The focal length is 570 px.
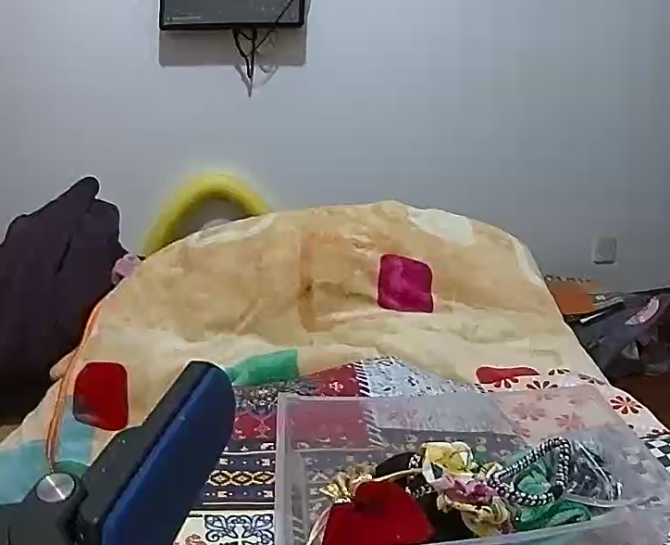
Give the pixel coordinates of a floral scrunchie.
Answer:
[456,469]

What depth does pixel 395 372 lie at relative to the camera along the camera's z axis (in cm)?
63.1

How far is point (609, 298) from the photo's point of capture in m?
1.497

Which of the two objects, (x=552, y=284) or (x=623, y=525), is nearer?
(x=623, y=525)

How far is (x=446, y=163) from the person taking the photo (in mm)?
1667

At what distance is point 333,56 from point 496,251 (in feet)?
2.834

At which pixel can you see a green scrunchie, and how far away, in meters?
[544, 483], 0.317 meters

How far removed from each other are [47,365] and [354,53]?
1165mm

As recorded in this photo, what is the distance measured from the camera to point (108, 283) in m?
0.903

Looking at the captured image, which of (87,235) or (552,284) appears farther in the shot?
(552,284)

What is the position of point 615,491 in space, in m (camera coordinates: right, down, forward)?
(0.168, 0.145, 0.310)

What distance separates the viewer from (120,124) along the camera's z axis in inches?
60.49

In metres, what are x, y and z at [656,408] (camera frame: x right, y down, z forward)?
(0.862, 0.403, 1.364)

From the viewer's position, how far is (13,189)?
5.136 feet

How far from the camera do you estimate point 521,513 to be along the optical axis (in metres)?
0.308

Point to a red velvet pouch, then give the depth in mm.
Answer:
(375,520), 334 mm

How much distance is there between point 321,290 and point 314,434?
0.398 meters

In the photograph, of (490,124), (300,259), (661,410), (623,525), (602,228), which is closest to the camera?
(623,525)

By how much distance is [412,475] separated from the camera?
35.6 centimetres

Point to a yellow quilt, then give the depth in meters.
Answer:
[322, 284], 0.831 meters

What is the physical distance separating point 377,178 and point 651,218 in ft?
3.354
